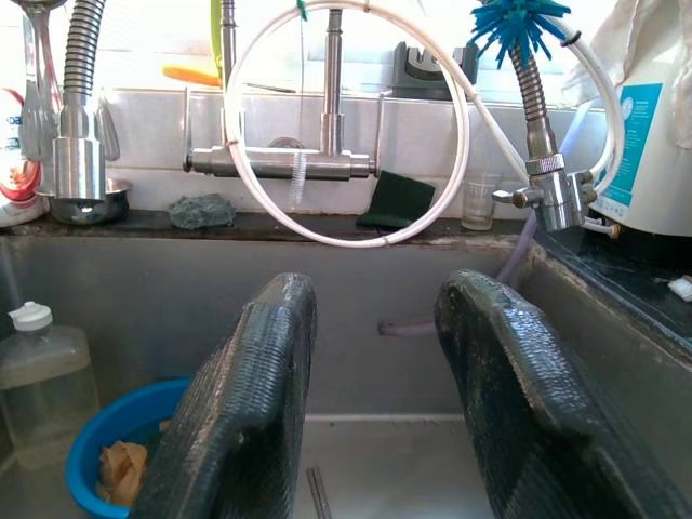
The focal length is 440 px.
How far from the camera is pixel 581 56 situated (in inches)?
12.72

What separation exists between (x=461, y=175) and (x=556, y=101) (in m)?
0.136

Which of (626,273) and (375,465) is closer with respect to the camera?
(626,273)

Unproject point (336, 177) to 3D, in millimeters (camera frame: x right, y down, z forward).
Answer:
(-10, -79, 421)

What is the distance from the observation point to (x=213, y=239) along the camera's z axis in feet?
1.385

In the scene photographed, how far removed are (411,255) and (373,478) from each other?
23.1cm

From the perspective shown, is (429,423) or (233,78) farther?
(429,423)

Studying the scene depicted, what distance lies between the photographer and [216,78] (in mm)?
468

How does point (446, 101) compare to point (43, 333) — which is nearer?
point (43, 333)

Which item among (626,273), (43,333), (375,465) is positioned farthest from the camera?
(375,465)

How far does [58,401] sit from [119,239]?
171 mm

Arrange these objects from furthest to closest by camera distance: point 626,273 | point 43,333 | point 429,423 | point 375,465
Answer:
point 429,423 > point 375,465 > point 43,333 > point 626,273

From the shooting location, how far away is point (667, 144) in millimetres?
341

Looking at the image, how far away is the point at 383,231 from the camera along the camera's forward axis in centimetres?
43.8

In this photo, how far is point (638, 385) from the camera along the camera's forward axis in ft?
0.923

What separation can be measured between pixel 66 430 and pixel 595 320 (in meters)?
0.503

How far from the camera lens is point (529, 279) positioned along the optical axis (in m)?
0.424

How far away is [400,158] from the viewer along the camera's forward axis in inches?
18.26

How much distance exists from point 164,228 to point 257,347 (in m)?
0.399

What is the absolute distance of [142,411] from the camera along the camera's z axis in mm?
455

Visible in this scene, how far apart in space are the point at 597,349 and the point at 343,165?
0.268 meters

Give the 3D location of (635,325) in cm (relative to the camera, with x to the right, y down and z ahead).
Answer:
(19.7, 4.6, 28.8)

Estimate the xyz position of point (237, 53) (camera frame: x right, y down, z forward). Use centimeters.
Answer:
(-10.1, -18.9, 39.3)
